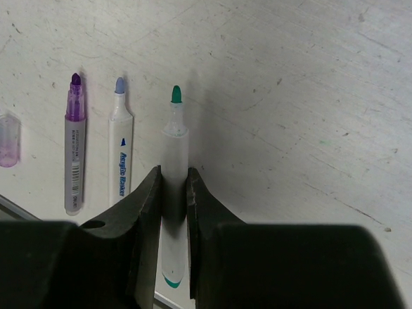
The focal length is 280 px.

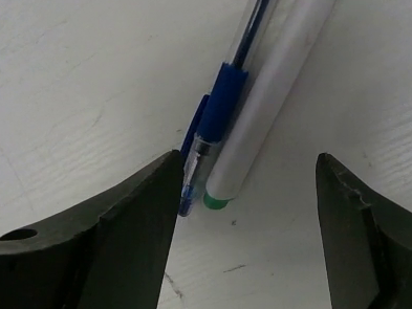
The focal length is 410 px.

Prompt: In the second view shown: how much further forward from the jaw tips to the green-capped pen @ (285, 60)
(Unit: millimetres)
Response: About 29 millimeters

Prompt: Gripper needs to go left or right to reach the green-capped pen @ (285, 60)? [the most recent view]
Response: Right

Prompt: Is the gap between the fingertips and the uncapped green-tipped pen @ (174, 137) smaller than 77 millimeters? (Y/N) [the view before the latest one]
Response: Y

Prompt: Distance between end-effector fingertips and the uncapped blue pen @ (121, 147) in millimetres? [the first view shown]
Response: About 32 millimeters

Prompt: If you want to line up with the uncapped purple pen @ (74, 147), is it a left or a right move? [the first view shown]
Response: Left

